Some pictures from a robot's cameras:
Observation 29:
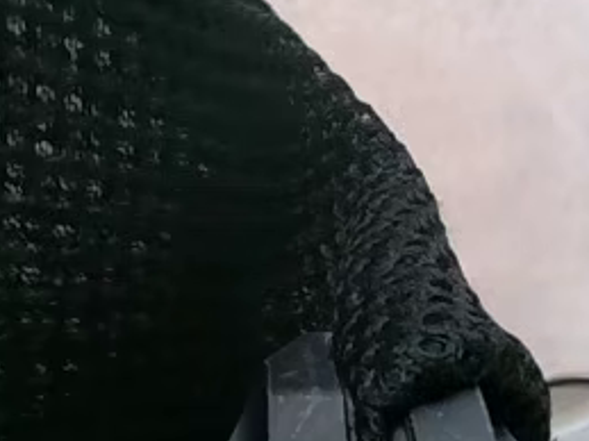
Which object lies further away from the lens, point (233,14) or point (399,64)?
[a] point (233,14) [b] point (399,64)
[b] point (399,64)
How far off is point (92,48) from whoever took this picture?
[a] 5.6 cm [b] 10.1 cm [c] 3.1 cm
[b] 10.1 cm
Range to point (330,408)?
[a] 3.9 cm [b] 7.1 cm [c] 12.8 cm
[b] 7.1 cm
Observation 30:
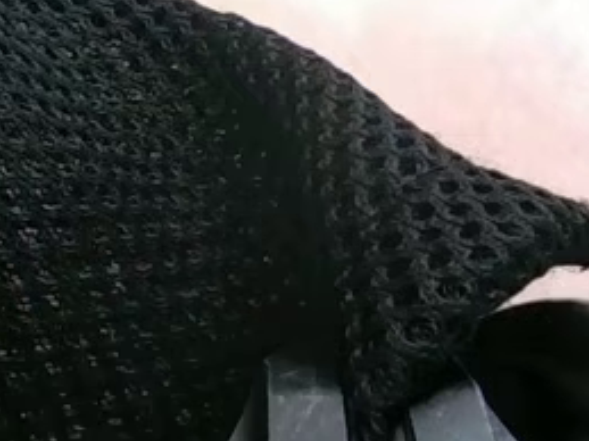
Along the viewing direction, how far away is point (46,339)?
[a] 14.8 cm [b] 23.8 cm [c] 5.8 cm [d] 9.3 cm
[d] 9.3 cm
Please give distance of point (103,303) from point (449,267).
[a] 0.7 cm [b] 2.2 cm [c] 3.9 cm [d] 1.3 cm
[c] 3.9 cm
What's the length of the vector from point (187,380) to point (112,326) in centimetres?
1.0 cm
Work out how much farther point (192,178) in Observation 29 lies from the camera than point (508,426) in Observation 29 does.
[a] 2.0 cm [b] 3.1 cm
[b] 3.1 cm
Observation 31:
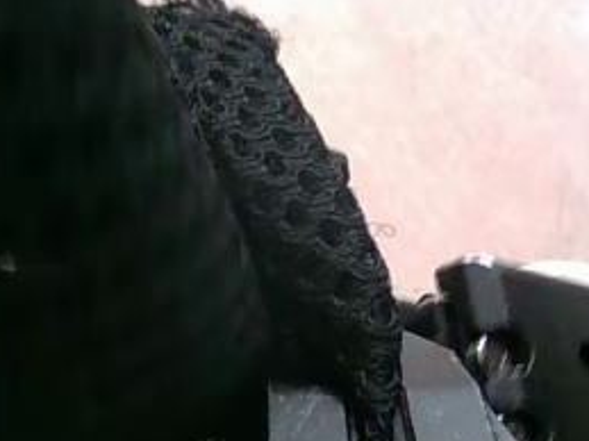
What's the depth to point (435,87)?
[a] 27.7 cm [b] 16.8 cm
[a] 27.7 cm
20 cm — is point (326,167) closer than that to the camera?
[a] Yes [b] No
[a] Yes
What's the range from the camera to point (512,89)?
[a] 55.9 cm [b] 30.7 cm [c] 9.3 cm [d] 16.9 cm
[b] 30.7 cm
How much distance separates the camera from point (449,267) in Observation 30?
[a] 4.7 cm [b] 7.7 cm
[b] 7.7 cm
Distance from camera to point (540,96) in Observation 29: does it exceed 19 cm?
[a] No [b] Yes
[b] Yes
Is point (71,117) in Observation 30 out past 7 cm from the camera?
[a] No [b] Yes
[b] Yes
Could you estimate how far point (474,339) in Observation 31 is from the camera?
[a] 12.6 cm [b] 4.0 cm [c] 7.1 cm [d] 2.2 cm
[a] 12.6 cm
